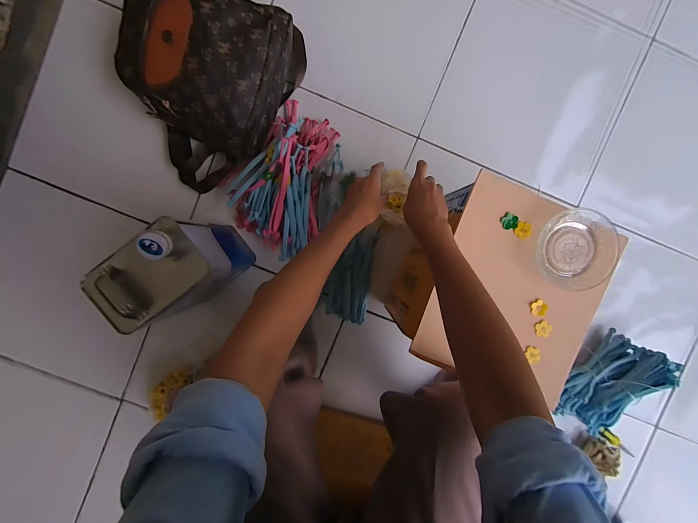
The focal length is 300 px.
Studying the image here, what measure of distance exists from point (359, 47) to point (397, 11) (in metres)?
0.111

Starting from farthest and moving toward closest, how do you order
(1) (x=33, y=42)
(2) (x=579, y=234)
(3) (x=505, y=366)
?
(1) (x=33, y=42), (2) (x=579, y=234), (3) (x=505, y=366)

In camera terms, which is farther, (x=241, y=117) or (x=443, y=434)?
(x=241, y=117)

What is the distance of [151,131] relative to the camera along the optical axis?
2.489 feet

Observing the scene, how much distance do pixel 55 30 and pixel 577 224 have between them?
102.4 cm

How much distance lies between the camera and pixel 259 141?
58.3 centimetres

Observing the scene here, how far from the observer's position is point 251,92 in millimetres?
523

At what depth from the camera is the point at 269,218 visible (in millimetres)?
605

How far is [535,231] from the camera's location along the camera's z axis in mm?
416

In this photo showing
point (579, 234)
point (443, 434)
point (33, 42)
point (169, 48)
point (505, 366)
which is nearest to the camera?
point (505, 366)

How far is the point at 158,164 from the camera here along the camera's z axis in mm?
794

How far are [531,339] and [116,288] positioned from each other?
0.601m

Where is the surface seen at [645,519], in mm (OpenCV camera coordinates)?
(1015, 884, 1027)

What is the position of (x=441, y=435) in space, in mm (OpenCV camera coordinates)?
(102, 192, 330)

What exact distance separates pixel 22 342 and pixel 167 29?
2.701ft

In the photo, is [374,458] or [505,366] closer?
[505,366]

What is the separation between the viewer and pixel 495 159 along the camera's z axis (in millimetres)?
827

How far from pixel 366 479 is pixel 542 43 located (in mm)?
950

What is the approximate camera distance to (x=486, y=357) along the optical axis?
0.901ft

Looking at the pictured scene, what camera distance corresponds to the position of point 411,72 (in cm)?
67.6

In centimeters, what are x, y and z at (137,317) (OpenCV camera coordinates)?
(-31.2, 8.2, 44.1)

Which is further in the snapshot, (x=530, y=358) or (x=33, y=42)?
(x=33, y=42)

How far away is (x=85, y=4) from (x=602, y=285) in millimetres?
1084
